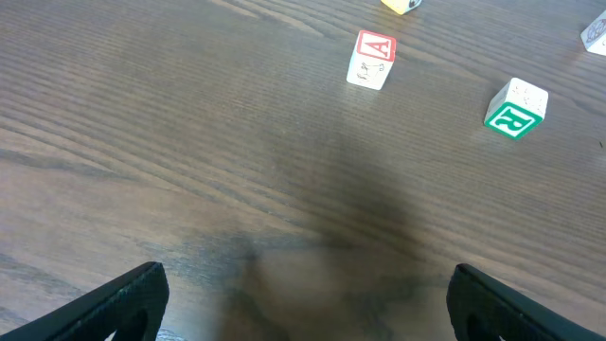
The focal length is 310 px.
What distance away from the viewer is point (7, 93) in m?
0.209

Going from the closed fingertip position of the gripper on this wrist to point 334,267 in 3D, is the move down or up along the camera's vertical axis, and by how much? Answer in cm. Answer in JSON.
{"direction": "down", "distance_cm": 2.3}

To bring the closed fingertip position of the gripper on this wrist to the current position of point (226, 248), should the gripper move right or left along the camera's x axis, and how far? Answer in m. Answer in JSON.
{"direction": "left", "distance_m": 0.045}

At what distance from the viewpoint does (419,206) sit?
0.684ft

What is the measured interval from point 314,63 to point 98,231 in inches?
7.81

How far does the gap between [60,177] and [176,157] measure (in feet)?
0.224

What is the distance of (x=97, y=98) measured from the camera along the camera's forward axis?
0.710ft

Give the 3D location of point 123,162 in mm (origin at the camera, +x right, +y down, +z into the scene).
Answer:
(-117, -6, 196)

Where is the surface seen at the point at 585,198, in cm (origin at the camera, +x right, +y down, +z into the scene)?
(21.2, 2.1, 23.0)

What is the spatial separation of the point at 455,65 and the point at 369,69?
0.102m

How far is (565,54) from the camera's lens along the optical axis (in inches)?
12.47

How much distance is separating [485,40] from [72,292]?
0.393 m

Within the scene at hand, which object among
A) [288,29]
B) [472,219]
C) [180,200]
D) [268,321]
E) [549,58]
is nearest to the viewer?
[268,321]

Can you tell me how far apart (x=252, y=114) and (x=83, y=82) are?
0.124 meters

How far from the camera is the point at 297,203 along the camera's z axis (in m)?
0.198

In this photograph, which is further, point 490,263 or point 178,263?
point 490,263

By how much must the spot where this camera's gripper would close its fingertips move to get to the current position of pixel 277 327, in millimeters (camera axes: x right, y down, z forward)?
(-14, 49, 68)

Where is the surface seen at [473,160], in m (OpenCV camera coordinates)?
(0.129, -0.008, 0.234)

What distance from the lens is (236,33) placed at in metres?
0.267

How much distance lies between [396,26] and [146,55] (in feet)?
0.753

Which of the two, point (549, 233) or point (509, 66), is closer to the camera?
point (549, 233)

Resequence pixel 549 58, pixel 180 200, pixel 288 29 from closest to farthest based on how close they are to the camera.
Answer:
pixel 180 200 → pixel 288 29 → pixel 549 58

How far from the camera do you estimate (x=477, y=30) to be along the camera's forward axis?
317 mm

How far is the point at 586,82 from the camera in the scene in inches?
11.74

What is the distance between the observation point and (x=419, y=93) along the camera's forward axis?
261mm

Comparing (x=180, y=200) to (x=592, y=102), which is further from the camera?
(x=592, y=102)

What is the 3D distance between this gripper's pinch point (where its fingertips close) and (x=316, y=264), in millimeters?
89
